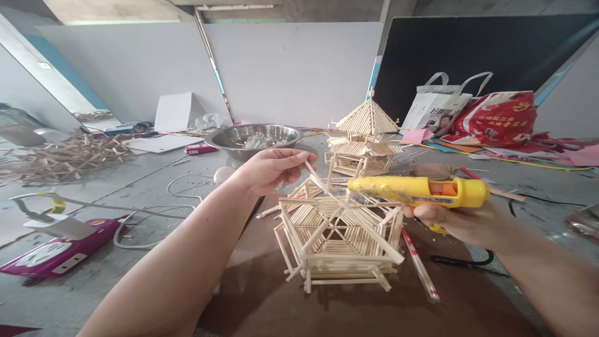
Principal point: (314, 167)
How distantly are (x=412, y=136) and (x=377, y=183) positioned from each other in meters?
0.737

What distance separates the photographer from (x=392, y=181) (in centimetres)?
13.4

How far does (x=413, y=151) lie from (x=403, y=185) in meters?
0.638

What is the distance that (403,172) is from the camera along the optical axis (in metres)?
0.486

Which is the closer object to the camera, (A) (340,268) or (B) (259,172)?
(B) (259,172)

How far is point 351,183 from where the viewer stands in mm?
158

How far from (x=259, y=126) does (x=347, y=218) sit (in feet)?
1.805

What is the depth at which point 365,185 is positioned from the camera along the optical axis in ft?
0.483

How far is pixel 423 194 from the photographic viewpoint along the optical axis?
4.81 inches

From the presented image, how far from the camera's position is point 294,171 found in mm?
220

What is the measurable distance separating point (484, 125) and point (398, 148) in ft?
1.942

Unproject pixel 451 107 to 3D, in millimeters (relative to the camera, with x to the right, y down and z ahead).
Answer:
(602, -352, 655)

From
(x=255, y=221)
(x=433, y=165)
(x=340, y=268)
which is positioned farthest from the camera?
(x=433, y=165)

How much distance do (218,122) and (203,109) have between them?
0.204 m

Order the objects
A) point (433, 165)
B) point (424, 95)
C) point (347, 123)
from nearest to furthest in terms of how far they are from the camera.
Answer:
1. point (347, 123)
2. point (433, 165)
3. point (424, 95)

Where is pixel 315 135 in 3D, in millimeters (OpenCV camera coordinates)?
(2, -237, 837)

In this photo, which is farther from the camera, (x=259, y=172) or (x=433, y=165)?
(x=433, y=165)

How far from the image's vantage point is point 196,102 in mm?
844

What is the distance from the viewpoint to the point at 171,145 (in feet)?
2.083

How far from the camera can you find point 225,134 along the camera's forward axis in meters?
0.524

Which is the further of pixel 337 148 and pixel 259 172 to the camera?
pixel 337 148

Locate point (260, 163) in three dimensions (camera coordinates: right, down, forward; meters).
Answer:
(-0.066, -0.006, 0.178)

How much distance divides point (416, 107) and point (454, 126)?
228 millimetres
